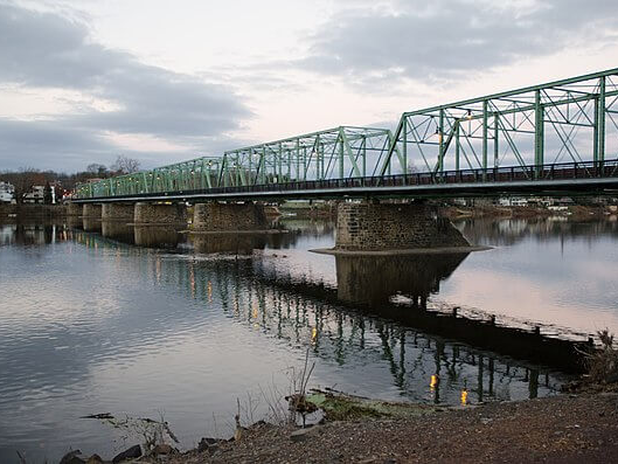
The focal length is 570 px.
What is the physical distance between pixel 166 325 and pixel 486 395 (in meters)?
14.8

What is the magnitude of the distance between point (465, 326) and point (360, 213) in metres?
31.9

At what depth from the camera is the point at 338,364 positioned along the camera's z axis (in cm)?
1958

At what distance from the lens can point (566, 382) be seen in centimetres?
1712

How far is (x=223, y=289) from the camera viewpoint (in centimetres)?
3627

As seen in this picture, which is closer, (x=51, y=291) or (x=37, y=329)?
(x=37, y=329)

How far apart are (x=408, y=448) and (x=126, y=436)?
6901 millimetres

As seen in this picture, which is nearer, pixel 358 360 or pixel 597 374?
pixel 597 374

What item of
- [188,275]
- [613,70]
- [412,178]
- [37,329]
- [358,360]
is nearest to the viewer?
[358,360]

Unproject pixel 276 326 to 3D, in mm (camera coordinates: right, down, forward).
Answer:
(-1475, 4280, 25861)

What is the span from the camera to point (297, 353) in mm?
21090

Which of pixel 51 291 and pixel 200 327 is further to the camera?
pixel 51 291

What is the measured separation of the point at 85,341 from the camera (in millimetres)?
22487

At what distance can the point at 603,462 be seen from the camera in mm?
9042

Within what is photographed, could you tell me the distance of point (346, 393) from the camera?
53.6 feet

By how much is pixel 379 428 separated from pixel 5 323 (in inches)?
797

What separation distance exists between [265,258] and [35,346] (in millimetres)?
34230

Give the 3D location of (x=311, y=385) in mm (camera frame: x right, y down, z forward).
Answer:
(73, 4605, 17189)

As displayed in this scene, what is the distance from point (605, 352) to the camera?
54.4 ft

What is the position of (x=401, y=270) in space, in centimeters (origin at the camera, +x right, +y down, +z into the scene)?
(719, 301, 4437)

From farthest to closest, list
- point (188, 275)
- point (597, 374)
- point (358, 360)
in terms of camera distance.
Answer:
1. point (188, 275)
2. point (358, 360)
3. point (597, 374)

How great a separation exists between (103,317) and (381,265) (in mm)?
25723

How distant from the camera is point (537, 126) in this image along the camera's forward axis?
40.7 m
